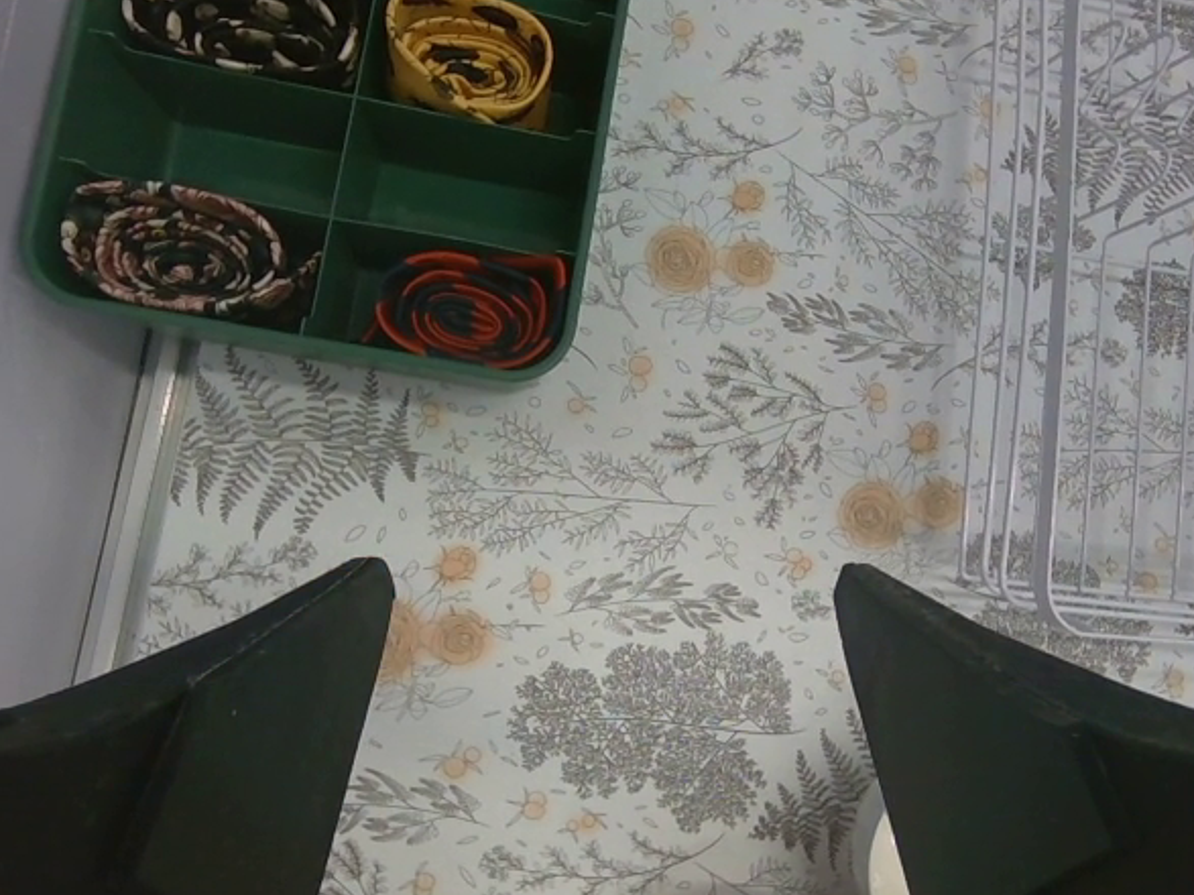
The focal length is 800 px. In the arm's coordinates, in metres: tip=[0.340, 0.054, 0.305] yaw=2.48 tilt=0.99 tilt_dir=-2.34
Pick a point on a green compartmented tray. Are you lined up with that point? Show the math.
Green compartmented tray: pixel (371, 180)
Going straight down, the gripper lands at: (538, 571)
Offset right in the picture ≈ -0.091 m
Offset up in the picture ≈ 0.205 m
Picture right, in the arm's axes = (cos(yaw), sin(yaw)) = (cos(2.48), sin(2.48)) = (-0.789, 0.614)
Picture up, in the arm's axes = (-sin(yaw), cos(yaw)) = (-0.614, -0.789)
Move = offset right × picture right + offset up × picture up = -0.091 × (-0.789, 0.614) + 0.205 × (-0.614, -0.789) = (-0.054, -0.218) m
New position = tip + move = (0.340, 0.054) + (-0.054, -0.218) = (0.286, -0.164) m
Length of the move = √((-0.054)² + (-0.218)²) = 0.225 m
Lined up (within 0.02 m)? 0.225 ≥ 0.02, so no
